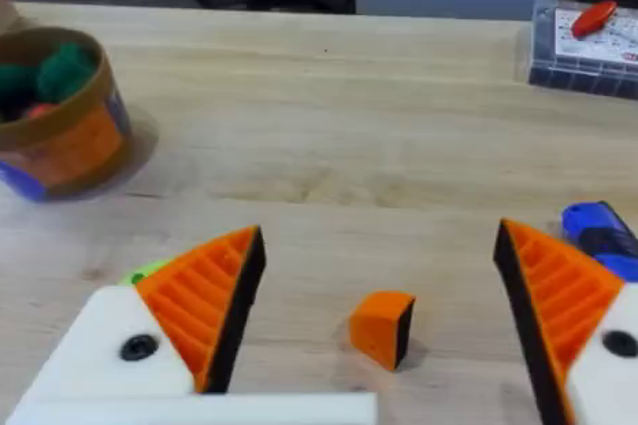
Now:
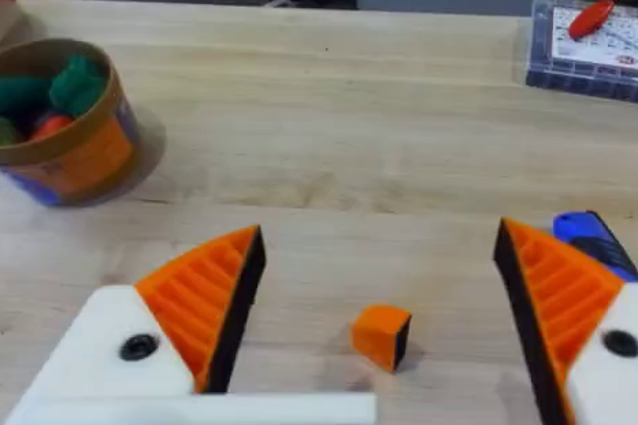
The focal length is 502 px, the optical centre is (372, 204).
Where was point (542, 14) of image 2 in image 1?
[544, 15]
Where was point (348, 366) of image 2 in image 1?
[347, 364]
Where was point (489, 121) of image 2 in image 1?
[492, 118]
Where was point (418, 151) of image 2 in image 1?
[419, 147]
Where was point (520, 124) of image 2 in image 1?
[524, 121]
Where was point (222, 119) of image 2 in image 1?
[217, 116]
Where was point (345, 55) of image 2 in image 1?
[344, 55]
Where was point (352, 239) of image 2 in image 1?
[351, 233]
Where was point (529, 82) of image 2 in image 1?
[532, 81]
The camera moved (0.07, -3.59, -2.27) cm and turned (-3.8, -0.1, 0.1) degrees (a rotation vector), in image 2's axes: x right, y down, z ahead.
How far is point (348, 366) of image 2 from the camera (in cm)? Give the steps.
In image 1: (347, 364)
Lens distortion: small
Corrected for the turn = (347, 364) rotated by (3.8, 0.1, -0.1) degrees = (349, 328)
Shift in y = 328 − 366 = -38 px
Pixels from centre = 328 − 204 = 124 px
Depth = (focal length × move down − pixels from centre × move ahead) / shift = (502 × (-3.59) − 124 × (-2.27)) / (-38) = (-1802.18 − (-281.48)) / (-38) = -1520.7 / (-38) = 40.0 cm
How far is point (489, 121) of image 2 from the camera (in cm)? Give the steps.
In image 1: (492, 118)
Lens distortion: small
Corrected for the turn = (492, 118) rotated by (3.8, 0.1, -0.1) degrees = (494, 83)
Shift in y = 83 − 121 = -38 px
Pixels from centre = 83 − 204 = -121 px
Depth = (focal length × move down − pixels from centre × move ahead) / shift = (502 × (-3.59) − (-121) × (-2.27)) / (-38) = (-1802.18 − 274.67) / (-38) = -2076.85 / (-38) = 54.7 cm
